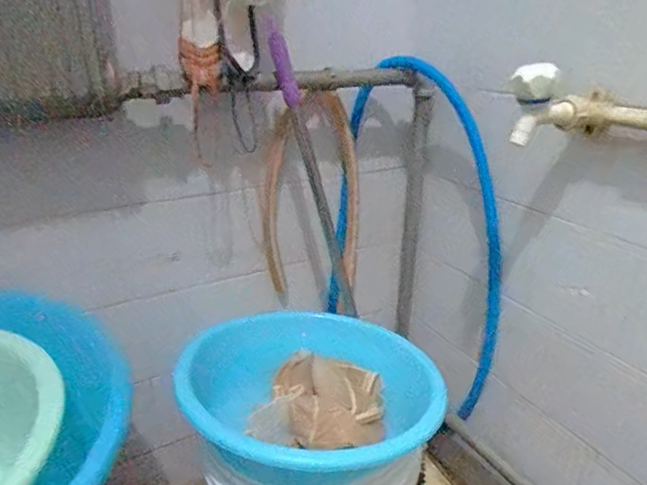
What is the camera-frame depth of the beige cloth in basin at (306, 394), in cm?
68.3
